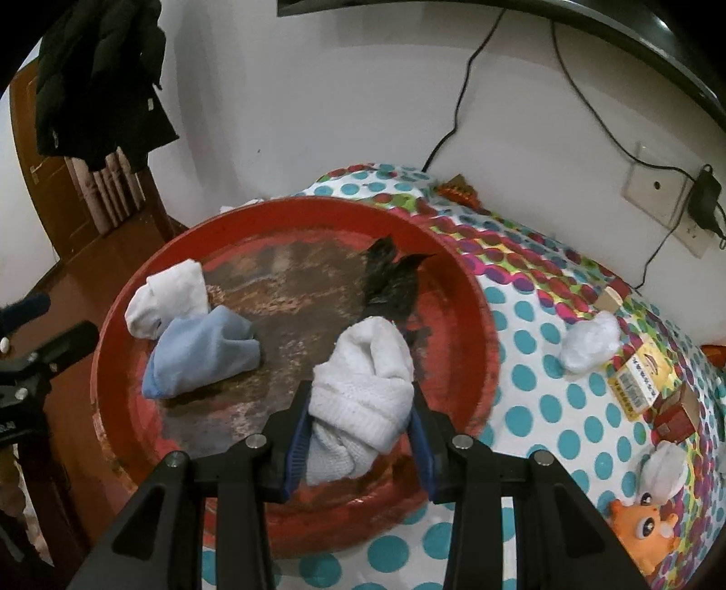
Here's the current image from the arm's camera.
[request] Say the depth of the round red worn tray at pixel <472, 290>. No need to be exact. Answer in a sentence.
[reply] The camera depth at the round red worn tray at pixel <472, 290> is 20 cm.
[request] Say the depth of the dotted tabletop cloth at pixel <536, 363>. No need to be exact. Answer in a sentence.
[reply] The camera depth at the dotted tabletop cloth at pixel <536, 363> is 20 cm.
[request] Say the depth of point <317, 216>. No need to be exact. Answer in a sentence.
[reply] The camera depth at point <317, 216> is 31 cm.
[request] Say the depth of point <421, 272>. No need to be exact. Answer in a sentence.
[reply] The camera depth at point <421, 272> is 26 cm.
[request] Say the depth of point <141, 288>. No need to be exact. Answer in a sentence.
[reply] The camera depth at point <141, 288> is 18 cm.
